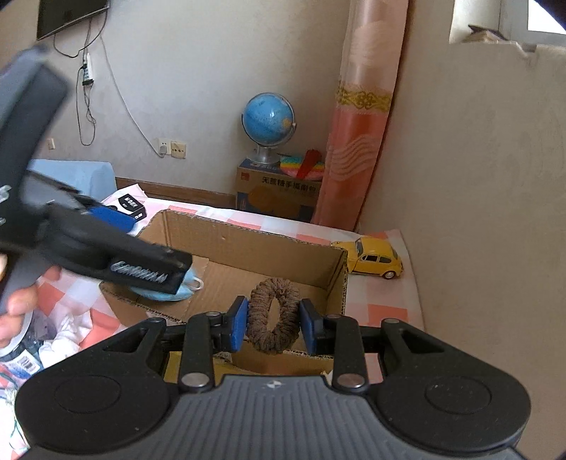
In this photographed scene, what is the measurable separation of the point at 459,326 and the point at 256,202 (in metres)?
0.93

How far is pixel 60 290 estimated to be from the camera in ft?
0.89

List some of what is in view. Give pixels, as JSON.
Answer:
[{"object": "fuzzy brown scrunchie", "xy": [274, 318]}]

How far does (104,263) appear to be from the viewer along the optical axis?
0.10 metres

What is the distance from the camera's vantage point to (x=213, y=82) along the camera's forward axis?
99.8cm

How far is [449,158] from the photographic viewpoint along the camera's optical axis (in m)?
0.30

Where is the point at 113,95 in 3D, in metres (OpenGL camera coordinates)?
(-0.869, 0.795, -1.063)

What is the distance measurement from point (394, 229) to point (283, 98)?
2.270ft

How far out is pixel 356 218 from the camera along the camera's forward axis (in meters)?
0.84

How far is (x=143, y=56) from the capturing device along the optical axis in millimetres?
927

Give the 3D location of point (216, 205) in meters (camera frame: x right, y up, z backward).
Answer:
(-0.309, 0.197, -1.380)

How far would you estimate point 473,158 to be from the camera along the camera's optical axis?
0.24m

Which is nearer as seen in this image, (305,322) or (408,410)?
(408,410)

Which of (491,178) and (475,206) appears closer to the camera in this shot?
(491,178)

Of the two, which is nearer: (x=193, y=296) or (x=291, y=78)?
(x=193, y=296)

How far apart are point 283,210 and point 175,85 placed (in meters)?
0.79

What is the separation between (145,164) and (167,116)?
33.3 centimetres

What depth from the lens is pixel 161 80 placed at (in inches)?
39.66
